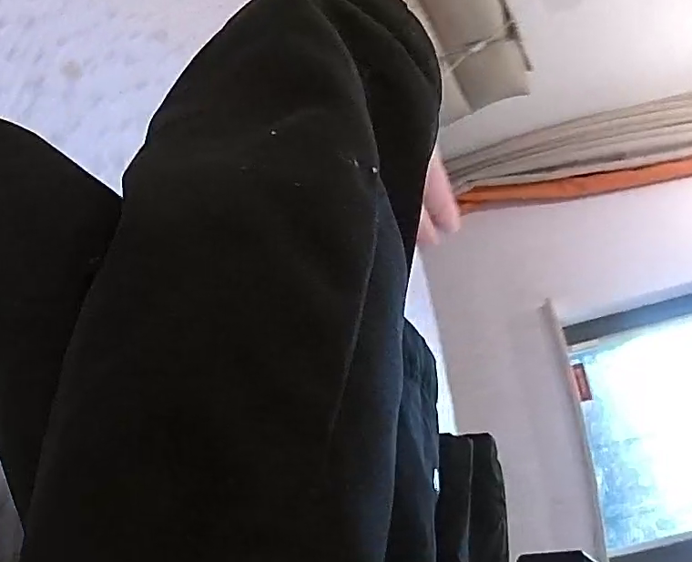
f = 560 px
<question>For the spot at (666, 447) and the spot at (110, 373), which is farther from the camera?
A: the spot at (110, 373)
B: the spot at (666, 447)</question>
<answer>B</answer>
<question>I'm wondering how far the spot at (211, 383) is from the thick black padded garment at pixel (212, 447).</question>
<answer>0.9 cm</answer>
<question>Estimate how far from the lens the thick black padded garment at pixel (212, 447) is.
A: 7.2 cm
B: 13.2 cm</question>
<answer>A</answer>
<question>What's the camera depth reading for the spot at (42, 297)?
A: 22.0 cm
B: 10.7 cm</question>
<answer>B</answer>
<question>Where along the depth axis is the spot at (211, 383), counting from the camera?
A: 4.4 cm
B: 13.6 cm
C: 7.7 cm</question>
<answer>C</answer>
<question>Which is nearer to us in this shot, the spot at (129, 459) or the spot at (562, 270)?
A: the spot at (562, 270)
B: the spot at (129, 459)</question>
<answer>B</answer>
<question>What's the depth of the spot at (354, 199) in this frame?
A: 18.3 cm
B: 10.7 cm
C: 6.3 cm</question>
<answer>B</answer>
